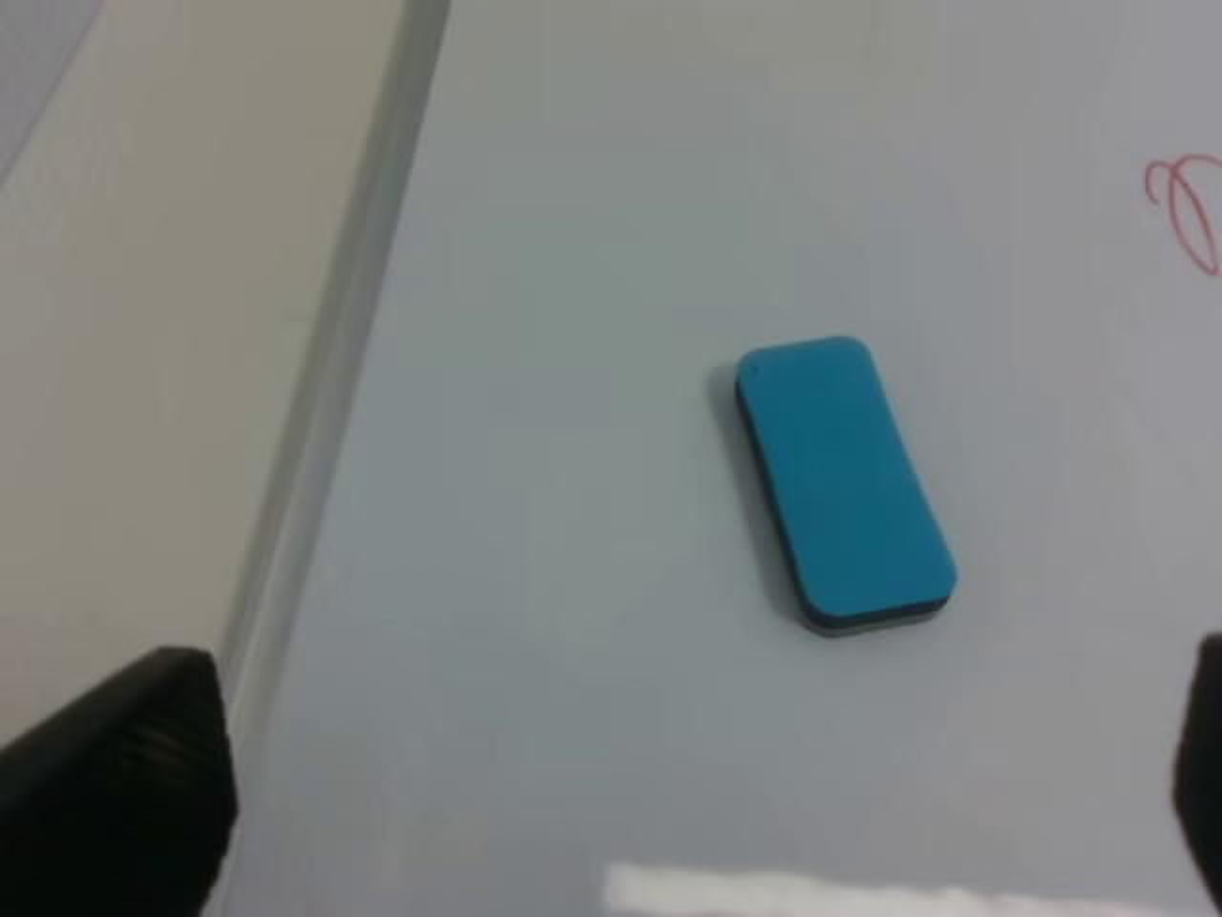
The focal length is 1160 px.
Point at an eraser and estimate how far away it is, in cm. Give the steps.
Location: (844, 482)
Endpoints: (802, 342), (888, 623)
Apparent size = √((888 - 802)² + (623 - 342)²) = 294 px
Physical size ≈ 10.8 cm
Depth = focal length · physical size / apparent size = 1160 · 10.8 / 294 = 42.6 cm
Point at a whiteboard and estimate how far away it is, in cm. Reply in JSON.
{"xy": [573, 289], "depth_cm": 46.0}
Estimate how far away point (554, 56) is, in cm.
52.3
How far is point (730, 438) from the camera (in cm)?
42.5
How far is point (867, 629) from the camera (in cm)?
38.6
